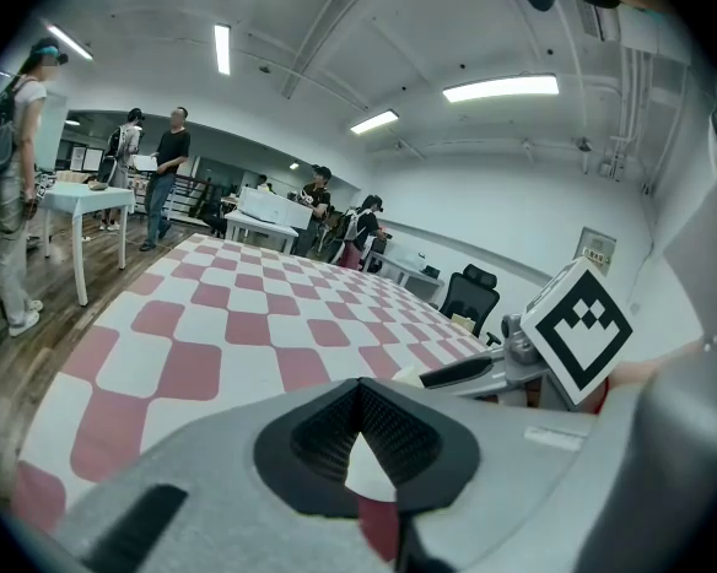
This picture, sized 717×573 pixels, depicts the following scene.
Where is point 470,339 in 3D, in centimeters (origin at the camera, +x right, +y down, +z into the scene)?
(42.0, 19.5, 62.1)

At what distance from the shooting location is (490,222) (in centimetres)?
234.9

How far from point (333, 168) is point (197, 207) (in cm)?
375.4

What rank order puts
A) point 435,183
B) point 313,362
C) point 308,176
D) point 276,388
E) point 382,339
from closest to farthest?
1. point 276,388
2. point 313,362
3. point 382,339
4. point 435,183
5. point 308,176

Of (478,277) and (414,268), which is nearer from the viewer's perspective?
(478,277)

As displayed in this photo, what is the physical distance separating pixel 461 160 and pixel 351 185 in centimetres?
277.8

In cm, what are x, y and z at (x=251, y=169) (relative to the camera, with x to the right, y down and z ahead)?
(-291.5, -322.6, 418.3)

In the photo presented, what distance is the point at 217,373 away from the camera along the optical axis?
16.3 centimetres

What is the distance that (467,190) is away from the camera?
264.9 cm

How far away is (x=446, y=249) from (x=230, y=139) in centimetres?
577.1

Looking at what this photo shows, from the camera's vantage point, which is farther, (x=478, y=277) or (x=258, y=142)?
(x=258, y=142)

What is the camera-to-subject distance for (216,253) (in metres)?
0.457

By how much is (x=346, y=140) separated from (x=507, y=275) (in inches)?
178.00

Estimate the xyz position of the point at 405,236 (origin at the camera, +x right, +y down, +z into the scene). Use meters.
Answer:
(0.950, -1.014, 3.617)

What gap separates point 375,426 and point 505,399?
0.091 metres

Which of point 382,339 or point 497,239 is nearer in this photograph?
point 382,339

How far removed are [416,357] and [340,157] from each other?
5037mm

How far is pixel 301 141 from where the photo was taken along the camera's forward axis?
351.7cm

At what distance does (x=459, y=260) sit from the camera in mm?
2739

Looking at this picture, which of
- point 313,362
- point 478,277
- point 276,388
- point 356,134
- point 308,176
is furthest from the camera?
point 308,176

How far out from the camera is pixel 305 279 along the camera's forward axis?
0.551m

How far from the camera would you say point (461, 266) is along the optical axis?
2.717 metres

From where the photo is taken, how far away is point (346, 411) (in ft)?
0.282
